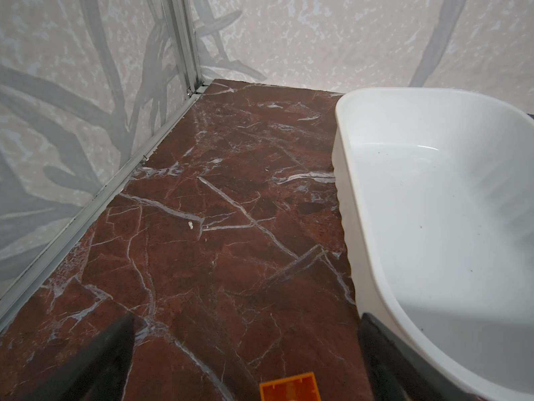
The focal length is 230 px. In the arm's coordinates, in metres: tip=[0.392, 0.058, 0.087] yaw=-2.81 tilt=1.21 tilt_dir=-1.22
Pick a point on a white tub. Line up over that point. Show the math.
White tub: at (450, 170)
Spot straight below the gripper: (249, 364)
Error right in the picture ≈ 0.222 m
Error up in the picture ≈ 0.158 m
Picture right, in the arm's axes = (cos(yaw), sin(yaw)) = (cos(-2.81), sin(-2.81)) = (-0.946, -0.326)
Picture up, in the arm's axes = (-sin(yaw), cos(yaw)) = (0.326, -0.946)
Move = error right × picture right + error up × picture up = 0.222 × (-0.946, -0.326) + 0.158 × (0.326, -0.946) = (-0.159, -0.222) m
Goal = tip + move = (0.392, 0.058) + (-0.159, -0.222) = (0.233, -0.164) m
Distance to move = √((-0.159)² + (-0.222)²) = 0.273 m
Already lined up (within 0.02 m)? 0.273 ≥ 0.02, so no
